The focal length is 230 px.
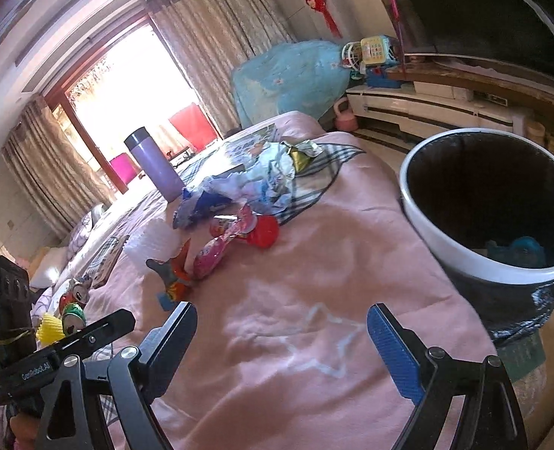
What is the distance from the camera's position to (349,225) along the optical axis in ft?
0.662

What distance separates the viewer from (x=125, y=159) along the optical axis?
3.045 meters

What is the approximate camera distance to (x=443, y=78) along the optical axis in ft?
2.130

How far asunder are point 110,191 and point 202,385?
2859mm

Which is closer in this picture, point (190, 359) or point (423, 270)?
point (423, 270)

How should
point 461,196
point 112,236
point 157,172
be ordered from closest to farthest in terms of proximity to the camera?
point 461,196, point 157,172, point 112,236

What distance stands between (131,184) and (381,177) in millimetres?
3548

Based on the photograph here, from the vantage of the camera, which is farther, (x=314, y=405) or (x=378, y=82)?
(x=378, y=82)

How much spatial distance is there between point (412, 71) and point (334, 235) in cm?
112.9

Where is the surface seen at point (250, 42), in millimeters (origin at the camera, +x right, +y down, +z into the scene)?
(-275, -1869, 1838)

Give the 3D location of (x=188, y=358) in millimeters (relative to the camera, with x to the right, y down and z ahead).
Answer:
(-80, 118, 173)

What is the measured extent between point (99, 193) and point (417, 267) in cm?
289.2

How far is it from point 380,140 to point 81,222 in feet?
9.160

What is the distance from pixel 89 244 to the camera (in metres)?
1.459

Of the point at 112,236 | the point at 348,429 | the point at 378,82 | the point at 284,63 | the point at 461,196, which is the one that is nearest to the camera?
the point at 348,429

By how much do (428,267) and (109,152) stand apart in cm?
403.3

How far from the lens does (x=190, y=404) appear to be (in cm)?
13.6

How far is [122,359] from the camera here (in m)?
0.059

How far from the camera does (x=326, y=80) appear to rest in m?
1.349

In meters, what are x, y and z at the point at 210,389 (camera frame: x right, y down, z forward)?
(-0.052, 0.125, 0.142)

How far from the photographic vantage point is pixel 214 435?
0.359 ft

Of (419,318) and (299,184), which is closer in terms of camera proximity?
(419,318)

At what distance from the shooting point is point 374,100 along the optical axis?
1.173 metres
